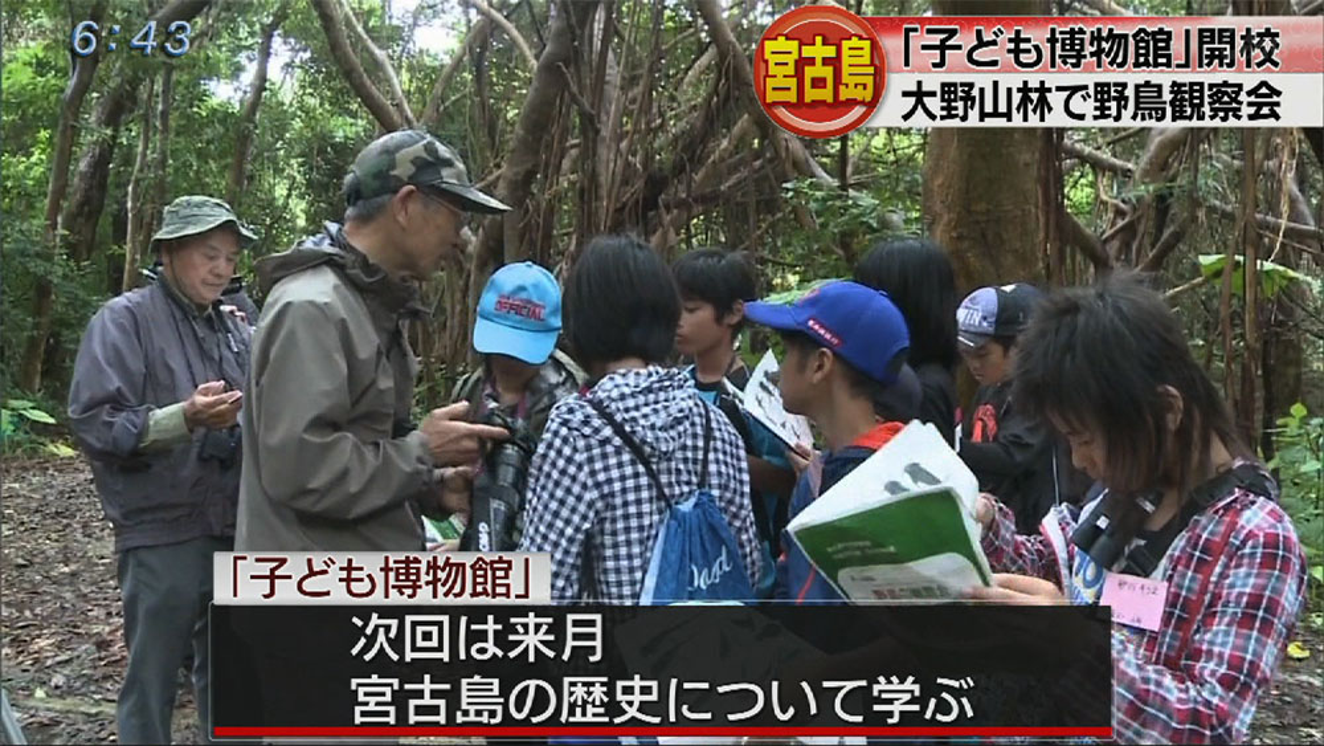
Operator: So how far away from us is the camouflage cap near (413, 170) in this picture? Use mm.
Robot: 2859 mm
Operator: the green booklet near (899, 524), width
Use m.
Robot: 0.198 m
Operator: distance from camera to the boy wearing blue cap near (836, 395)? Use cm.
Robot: 269.2 cm
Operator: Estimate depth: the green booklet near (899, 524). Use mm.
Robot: 2338 mm
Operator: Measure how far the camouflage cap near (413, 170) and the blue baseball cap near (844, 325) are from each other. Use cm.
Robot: 72.4 cm
